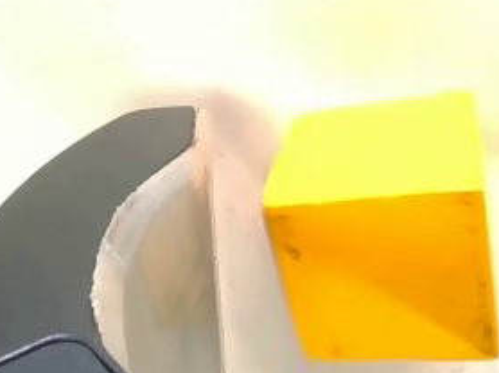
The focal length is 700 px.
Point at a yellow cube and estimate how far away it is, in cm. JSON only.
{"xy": [376, 187], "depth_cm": 12.9}
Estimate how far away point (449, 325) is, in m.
0.135
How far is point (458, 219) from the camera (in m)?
0.123
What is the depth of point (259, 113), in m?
0.168
